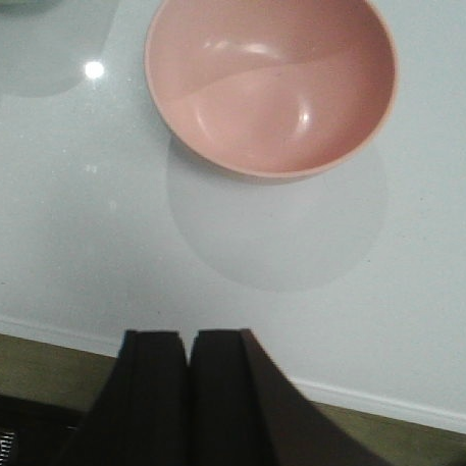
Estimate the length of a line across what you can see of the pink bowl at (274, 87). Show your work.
Actual size ≈ 12.7 cm
Opposite edges: (149, 88), (394, 88)
Size in the image = 394 - 149 = 245 px
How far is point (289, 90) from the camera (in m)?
0.301
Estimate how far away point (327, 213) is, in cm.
30.1
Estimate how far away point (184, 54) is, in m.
0.282
